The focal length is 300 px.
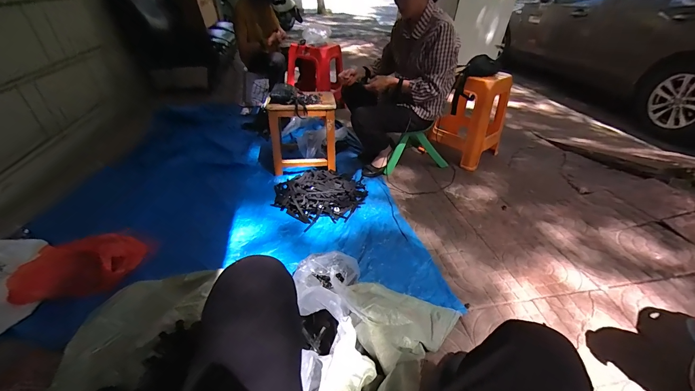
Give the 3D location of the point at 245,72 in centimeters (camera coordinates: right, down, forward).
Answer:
(-74.5, -89.9, 222.1)

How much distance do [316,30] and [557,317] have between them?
1912mm

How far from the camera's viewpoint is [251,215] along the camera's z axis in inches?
51.90

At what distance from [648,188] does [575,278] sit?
0.726 meters

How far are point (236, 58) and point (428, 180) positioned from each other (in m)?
1.810

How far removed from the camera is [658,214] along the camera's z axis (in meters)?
1.218

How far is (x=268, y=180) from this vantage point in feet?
4.941

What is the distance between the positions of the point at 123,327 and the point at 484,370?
0.940 metres

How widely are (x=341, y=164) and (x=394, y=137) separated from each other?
34.4 cm

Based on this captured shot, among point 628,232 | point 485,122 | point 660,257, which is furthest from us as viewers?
point 485,122

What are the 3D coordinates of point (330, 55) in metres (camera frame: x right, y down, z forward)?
(-0.111, -0.927, 2.012)

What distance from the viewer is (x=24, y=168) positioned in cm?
151.1

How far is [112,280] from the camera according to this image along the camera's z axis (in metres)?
0.970

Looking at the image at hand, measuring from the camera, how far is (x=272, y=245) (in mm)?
1162

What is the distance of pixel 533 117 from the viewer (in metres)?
2.247

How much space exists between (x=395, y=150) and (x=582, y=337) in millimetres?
1014

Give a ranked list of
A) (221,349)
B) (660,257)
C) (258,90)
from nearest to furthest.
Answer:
(221,349), (660,257), (258,90)

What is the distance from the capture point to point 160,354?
2.519ft

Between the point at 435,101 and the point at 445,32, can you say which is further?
the point at 435,101

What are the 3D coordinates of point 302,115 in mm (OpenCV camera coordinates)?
(-200, -357, 1357)

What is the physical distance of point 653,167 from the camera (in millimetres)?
1434

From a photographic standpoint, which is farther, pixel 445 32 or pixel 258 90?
pixel 258 90

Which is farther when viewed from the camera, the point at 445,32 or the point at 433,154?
the point at 433,154
